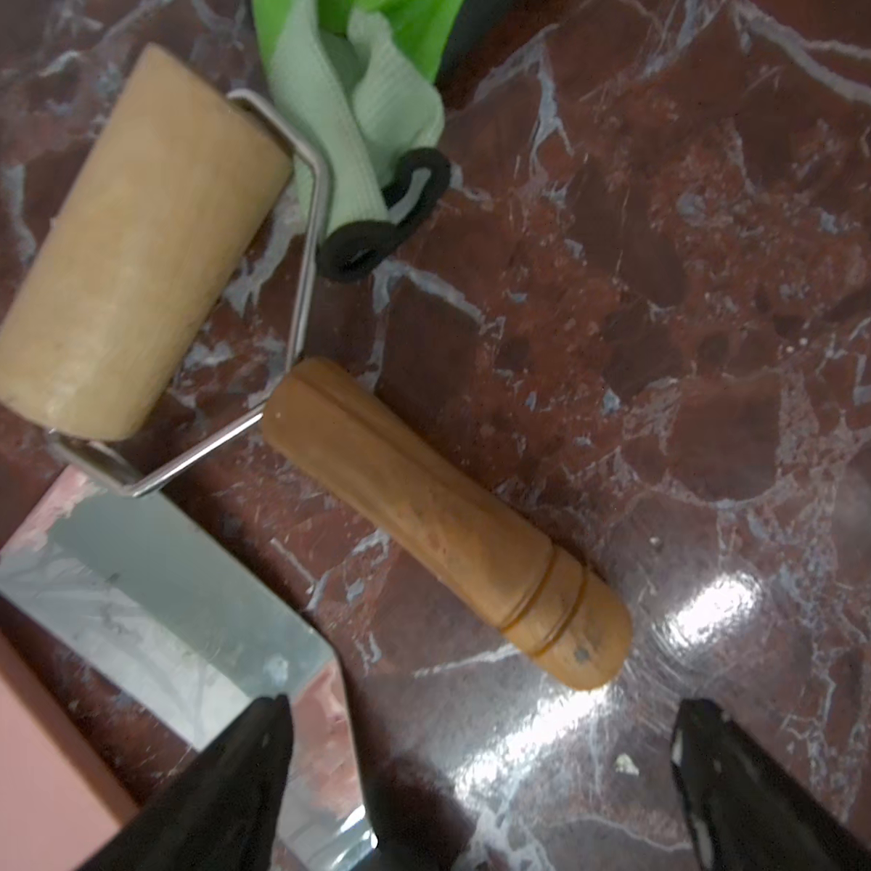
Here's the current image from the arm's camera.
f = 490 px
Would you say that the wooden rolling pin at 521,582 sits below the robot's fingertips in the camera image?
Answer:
no
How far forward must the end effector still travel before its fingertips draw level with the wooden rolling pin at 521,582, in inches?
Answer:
1.5
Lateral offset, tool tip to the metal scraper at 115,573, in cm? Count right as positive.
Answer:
-12.0
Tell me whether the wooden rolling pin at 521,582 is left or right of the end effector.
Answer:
right
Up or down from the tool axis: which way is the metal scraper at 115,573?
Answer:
down
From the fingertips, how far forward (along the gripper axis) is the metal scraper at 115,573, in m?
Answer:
0.061
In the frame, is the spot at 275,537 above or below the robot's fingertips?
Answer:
above
